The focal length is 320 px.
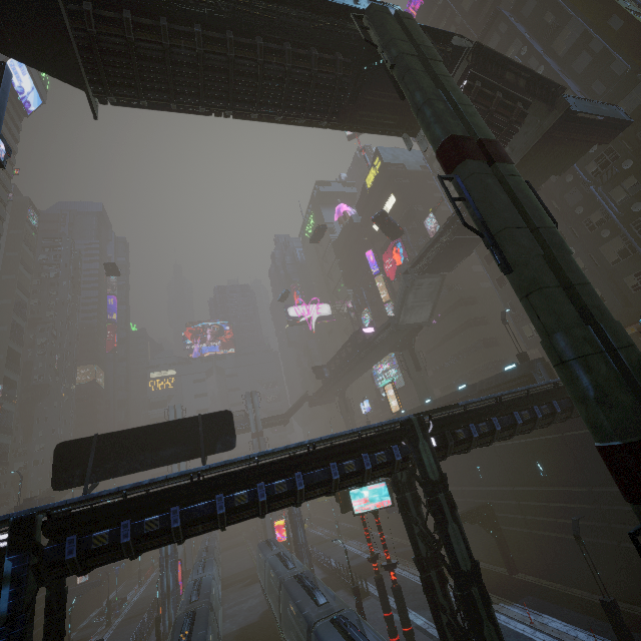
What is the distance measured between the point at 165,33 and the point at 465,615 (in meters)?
25.6

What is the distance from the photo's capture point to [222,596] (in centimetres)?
4100

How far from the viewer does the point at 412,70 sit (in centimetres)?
1117

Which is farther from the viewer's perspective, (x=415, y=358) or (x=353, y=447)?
(x=415, y=358)

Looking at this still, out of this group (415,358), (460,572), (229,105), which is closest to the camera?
(460,572)

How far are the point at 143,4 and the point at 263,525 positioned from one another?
7060 centimetres

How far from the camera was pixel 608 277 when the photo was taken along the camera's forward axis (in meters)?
26.2

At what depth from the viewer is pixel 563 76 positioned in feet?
89.4

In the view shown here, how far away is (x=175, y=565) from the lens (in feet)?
112

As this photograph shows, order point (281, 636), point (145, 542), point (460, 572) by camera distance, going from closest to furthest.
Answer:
point (145, 542), point (460, 572), point (281, 636)

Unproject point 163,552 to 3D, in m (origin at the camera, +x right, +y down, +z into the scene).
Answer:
(-15.82, 23.40, 32.34)

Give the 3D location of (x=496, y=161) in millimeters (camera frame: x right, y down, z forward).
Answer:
(5330, -4814, 9719)

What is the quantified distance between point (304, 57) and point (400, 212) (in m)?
40.4

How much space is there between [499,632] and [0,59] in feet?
292

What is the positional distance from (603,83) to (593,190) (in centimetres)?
884

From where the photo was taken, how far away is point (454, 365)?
4350 centimetres

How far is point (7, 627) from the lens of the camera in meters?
8.02

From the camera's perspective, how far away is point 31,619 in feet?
32.8

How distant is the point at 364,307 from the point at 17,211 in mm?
82560

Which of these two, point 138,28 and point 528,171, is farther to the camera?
point 528,171

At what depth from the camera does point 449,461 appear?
3066 centimetres

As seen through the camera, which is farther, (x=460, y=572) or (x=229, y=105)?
(x=229, y=105)

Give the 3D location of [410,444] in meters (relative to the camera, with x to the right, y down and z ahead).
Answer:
(3.67, 5.07, 13.13)
